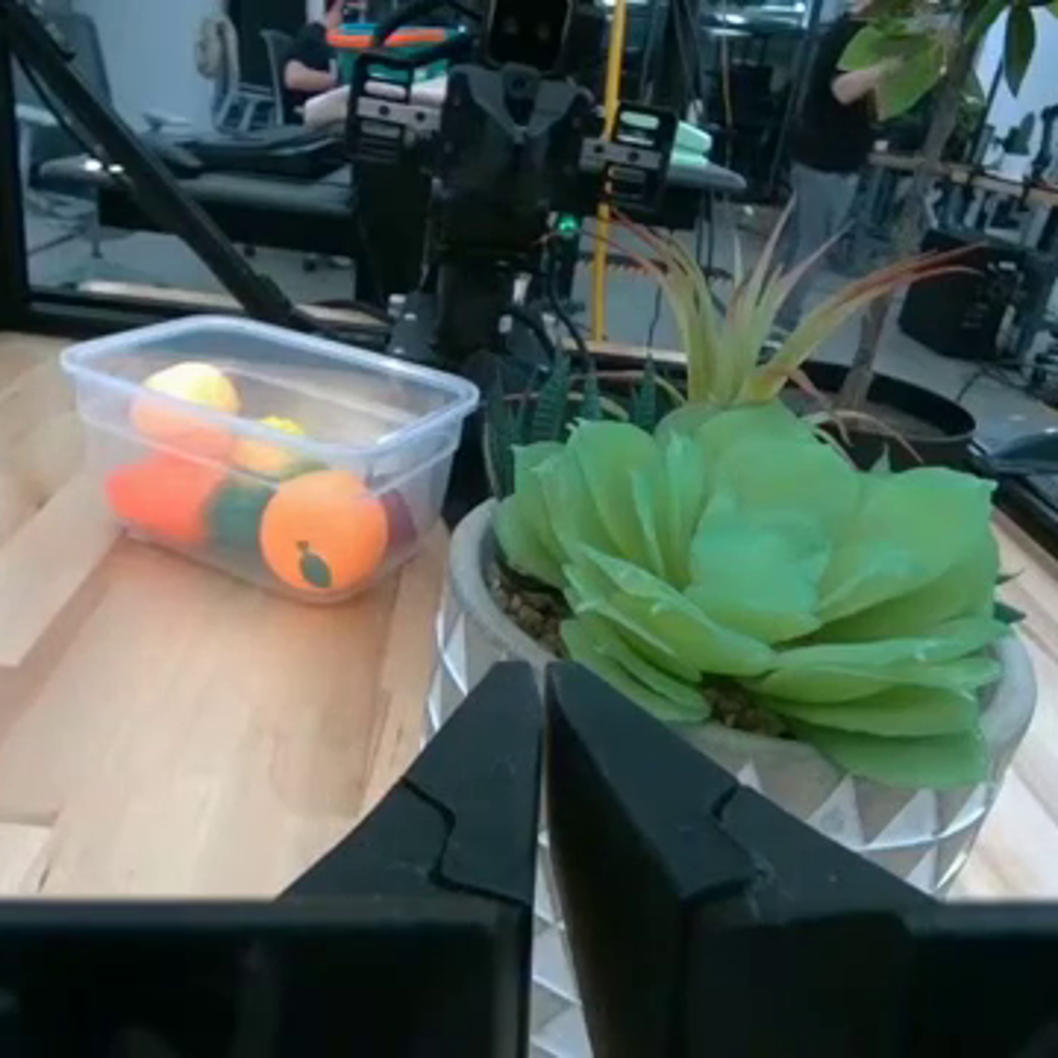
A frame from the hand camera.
Range to the fruit located at (327, 518) in cm? Round it. -> 40
Tell me how wide the fruit located at (327, 518) is. I need it in cm. Round it. -> 5
